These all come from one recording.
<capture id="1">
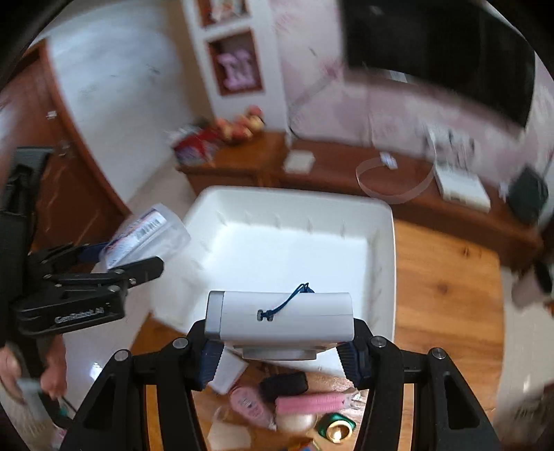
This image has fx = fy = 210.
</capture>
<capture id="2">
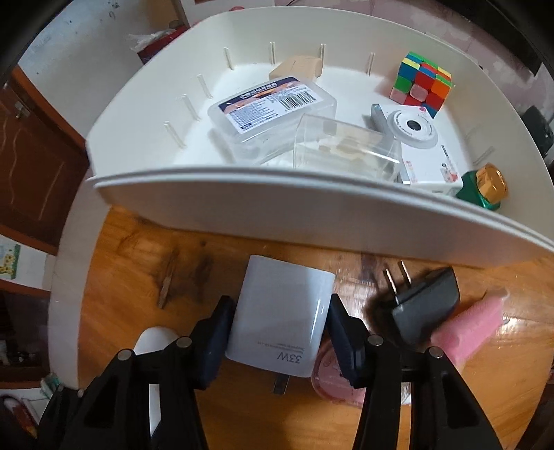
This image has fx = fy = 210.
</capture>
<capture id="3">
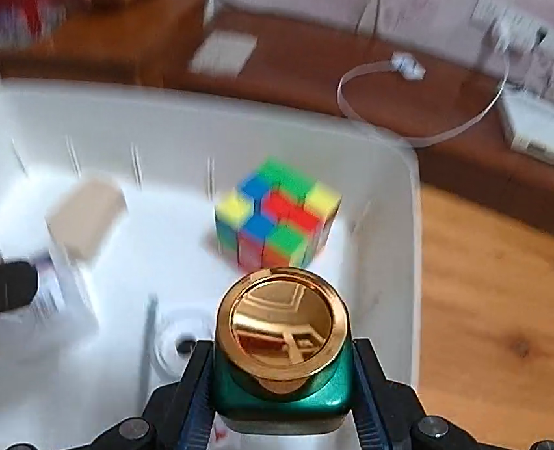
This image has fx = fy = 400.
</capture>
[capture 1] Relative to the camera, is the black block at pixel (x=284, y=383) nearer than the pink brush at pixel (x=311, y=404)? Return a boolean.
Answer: False
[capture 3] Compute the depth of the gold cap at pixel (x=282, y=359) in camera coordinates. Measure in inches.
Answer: 3.6 inches
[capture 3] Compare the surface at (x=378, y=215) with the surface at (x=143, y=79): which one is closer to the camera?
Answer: The surface at (x=378, y=215)
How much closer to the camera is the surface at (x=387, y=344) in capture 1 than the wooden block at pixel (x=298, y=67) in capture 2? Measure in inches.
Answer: 3.3 inches
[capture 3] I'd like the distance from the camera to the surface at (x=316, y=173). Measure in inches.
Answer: 10.4 inches
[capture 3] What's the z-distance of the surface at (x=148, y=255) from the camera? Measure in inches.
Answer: 10.6 inches
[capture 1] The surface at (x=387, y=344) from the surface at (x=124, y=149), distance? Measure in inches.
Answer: 85.2 inches
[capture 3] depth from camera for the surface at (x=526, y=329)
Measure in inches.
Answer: 10.4 inches
